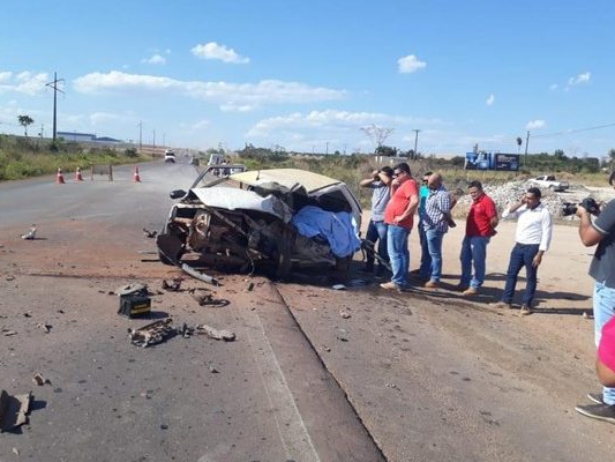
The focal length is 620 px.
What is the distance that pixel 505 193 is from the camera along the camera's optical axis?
31.4 metres

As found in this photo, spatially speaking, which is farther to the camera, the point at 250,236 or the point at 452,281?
the point at 452,281

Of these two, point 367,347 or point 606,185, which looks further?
point 606,185

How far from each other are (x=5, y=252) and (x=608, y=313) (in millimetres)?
8005

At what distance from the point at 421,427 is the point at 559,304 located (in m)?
5.72

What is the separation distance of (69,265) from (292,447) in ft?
19.1

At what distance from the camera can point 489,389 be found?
17.0 ft

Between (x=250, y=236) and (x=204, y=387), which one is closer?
(x=204, y=387)

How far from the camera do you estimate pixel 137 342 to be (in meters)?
5.34

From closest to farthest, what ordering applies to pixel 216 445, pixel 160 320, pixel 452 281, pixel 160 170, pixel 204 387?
pixel 216 445
pixel 204 387
pixel 160 320
pixel 452 281
pixel 160 170

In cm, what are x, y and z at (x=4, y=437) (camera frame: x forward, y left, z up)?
(348, 172, -117)

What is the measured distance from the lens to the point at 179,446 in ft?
11.7

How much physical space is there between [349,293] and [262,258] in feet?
4.20

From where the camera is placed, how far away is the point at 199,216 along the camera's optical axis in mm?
8324

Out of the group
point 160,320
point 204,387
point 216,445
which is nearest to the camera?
point 216,445

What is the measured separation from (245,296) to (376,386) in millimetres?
2868

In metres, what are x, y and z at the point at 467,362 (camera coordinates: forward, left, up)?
(5.94, -1.53, -1.25)

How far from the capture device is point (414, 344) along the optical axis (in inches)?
250

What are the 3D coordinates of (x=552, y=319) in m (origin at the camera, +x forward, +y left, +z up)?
(8.25, -3.23, -1.17)

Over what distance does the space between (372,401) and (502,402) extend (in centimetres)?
110

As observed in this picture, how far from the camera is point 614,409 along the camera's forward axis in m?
4.79

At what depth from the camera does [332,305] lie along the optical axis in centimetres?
767

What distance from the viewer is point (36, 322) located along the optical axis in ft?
18.5
